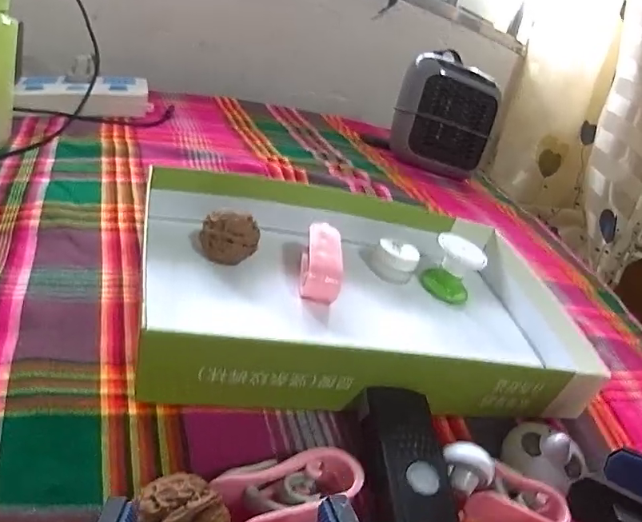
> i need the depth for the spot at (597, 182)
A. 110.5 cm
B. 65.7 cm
B.
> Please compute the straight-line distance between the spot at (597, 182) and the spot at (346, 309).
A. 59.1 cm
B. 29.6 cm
A.
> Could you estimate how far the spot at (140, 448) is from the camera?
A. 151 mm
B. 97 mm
A.
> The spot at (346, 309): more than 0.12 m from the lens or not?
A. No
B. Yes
B.
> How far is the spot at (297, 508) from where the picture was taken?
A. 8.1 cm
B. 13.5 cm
B.
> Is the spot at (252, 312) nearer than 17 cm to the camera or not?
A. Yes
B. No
B.
